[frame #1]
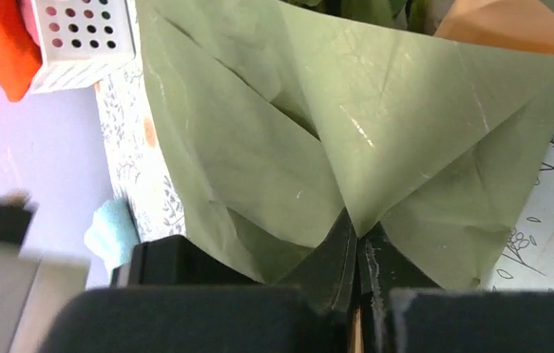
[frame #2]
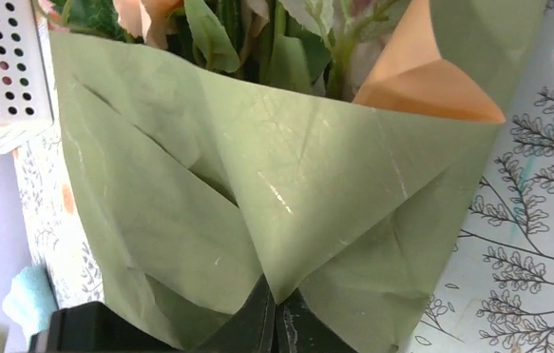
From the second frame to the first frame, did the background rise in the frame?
yes

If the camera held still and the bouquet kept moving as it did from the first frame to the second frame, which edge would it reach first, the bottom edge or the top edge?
the bottom edge

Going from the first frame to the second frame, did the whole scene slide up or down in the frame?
down

